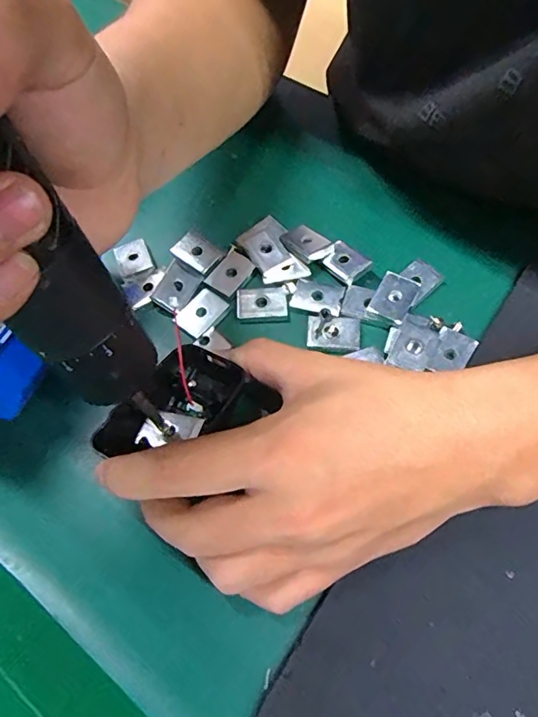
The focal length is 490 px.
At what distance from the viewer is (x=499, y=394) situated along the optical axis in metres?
0.185

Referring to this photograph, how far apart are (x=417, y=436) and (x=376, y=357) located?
81 millimetres

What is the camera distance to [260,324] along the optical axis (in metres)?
0.274

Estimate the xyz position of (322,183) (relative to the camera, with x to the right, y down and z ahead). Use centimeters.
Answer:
(3.5, -11.3, 31.7)

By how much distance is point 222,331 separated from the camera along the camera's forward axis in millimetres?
273

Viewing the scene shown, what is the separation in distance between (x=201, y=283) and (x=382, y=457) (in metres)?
0.155

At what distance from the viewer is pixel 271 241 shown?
28.6 cm

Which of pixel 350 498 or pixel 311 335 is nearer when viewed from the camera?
pixel 350 498

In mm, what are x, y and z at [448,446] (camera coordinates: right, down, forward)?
(67, 33, 182)

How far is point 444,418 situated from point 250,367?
88 millimetres

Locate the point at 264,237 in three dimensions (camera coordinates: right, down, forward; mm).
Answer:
(-2, -71, 287)

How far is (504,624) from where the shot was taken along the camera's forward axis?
202 millimetres

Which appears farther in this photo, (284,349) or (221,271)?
(221,271)

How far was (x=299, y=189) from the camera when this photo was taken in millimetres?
317

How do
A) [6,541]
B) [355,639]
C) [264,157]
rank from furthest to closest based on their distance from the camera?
[264,157], [6,541], [355,639]

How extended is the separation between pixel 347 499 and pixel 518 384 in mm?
79

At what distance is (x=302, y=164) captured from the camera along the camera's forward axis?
12.85 inches

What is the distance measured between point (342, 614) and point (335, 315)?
0.144 m

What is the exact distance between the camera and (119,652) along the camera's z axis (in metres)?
0.213

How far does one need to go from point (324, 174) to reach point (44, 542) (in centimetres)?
26.6

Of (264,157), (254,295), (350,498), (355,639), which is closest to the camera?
(350,498)

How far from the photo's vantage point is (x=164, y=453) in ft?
0.607

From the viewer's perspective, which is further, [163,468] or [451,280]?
[451,280]
